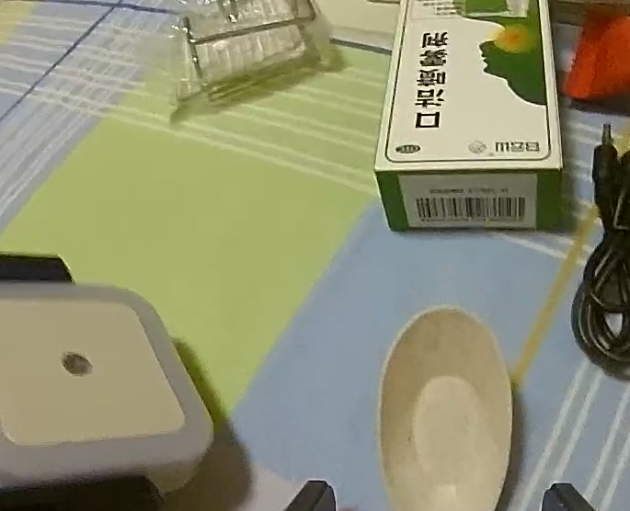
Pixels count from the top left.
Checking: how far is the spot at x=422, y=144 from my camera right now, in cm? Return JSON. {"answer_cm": 20.6}
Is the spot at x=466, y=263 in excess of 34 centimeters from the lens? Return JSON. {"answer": false}
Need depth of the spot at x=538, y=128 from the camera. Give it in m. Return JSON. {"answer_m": 0.200}
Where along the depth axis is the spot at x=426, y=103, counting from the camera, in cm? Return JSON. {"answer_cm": 21.6}
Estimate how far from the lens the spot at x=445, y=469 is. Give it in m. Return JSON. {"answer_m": 0.167}
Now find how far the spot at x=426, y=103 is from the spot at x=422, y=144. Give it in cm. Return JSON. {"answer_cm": 1.9}
